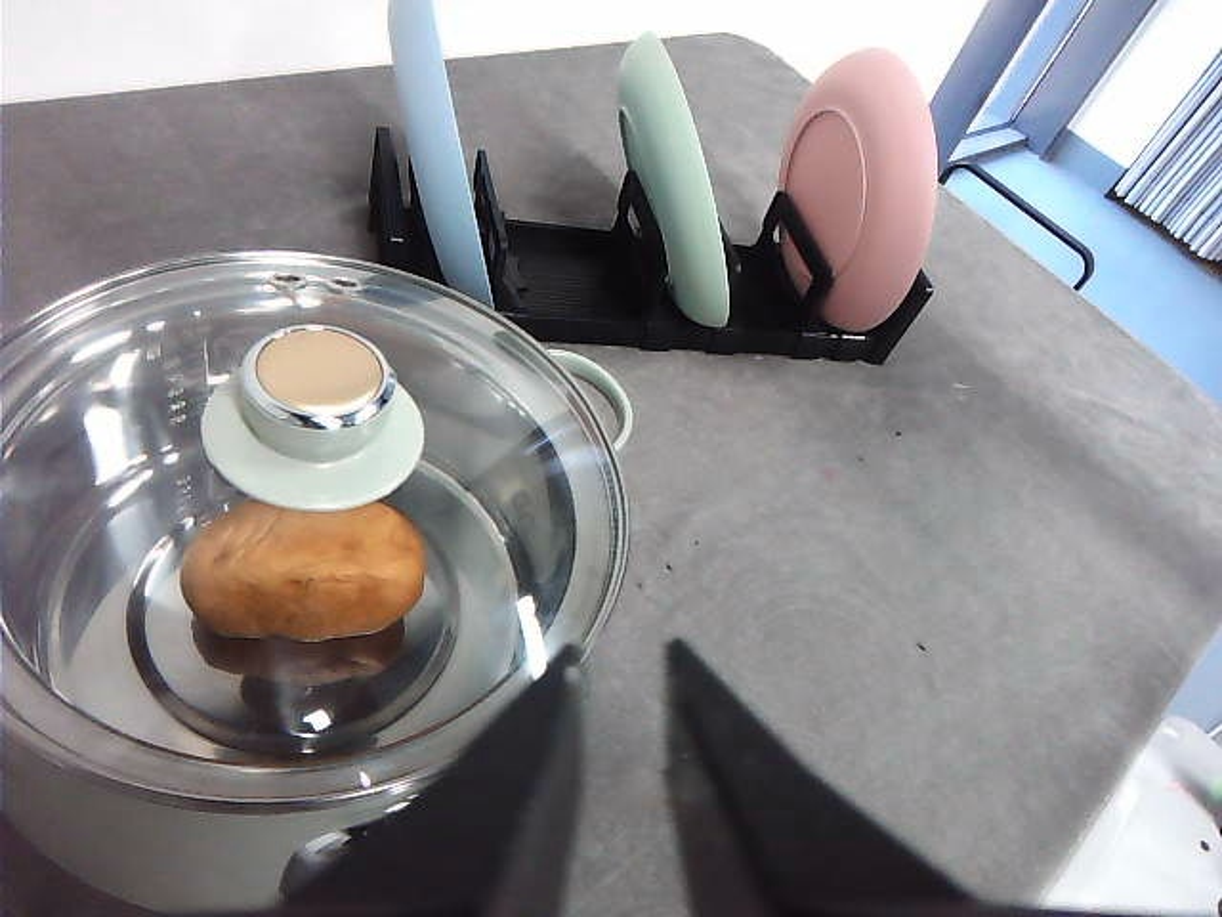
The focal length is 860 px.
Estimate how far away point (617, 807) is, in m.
0.421
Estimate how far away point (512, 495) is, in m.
0.425
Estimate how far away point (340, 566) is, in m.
0.348
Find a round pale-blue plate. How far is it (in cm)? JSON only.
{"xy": [436, 134], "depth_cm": 45.5}
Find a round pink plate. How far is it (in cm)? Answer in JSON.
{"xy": [863, 182], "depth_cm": 59.4}
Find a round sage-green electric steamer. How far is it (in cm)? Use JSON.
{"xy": [134, 849], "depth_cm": 26.8}
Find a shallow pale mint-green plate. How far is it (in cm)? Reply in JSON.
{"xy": [673, 172], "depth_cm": 53.9}
